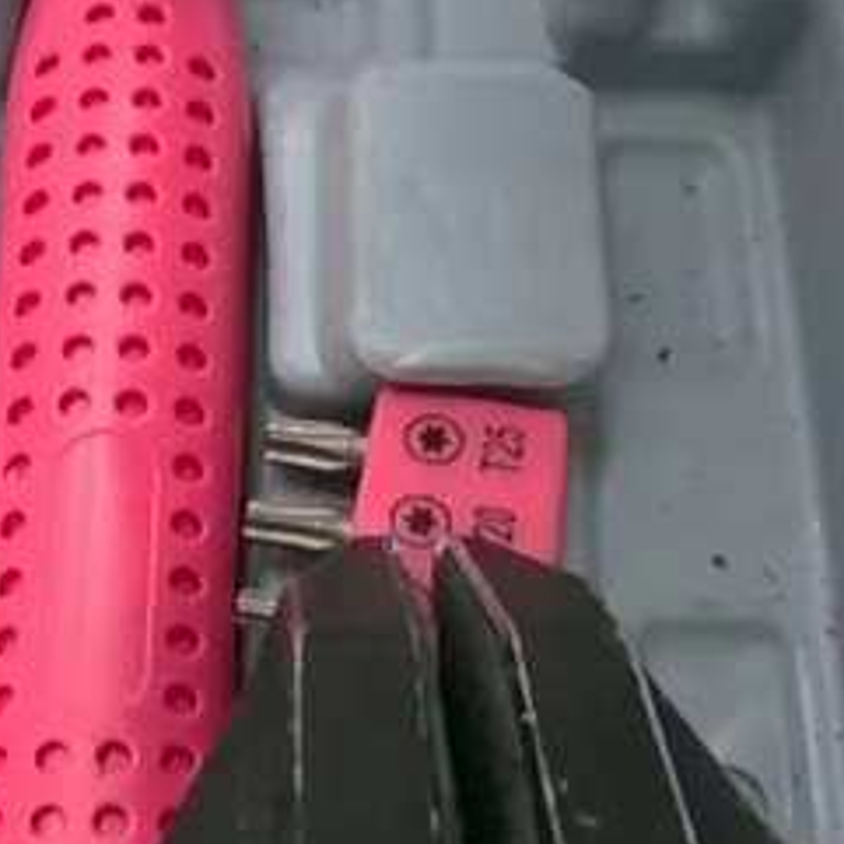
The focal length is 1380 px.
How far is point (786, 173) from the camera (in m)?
0.13
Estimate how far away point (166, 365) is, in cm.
11.3
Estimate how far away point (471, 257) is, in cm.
11.9
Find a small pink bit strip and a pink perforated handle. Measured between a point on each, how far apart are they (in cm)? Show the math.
Small pink bit strip: at (460, 464), depth ≈ 11.5 cm
Pink perforated handle: at (117, 414), depth ≈ 11.1 cm
Difference across the image ≈ 2.8 cm
Depth difference = 11.5 - 11.1 = 0.4 cm
Total distance = sqrt(difference across the image^2 + depth difference^2) = sqrt(2.8^2 + 0.4^2) = 2.8 cm
